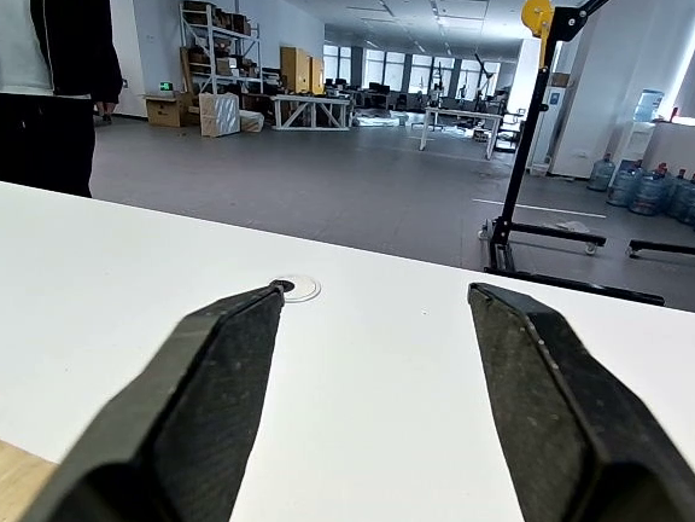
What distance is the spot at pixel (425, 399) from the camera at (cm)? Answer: 26.0 cm
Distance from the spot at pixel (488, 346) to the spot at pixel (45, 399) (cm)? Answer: 29.0 cm
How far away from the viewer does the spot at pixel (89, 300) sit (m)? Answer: 0.353 m
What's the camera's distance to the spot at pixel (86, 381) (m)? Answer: 0.261 m
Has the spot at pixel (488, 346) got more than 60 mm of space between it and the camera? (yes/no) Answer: yes
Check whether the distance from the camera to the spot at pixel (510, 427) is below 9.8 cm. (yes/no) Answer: yes
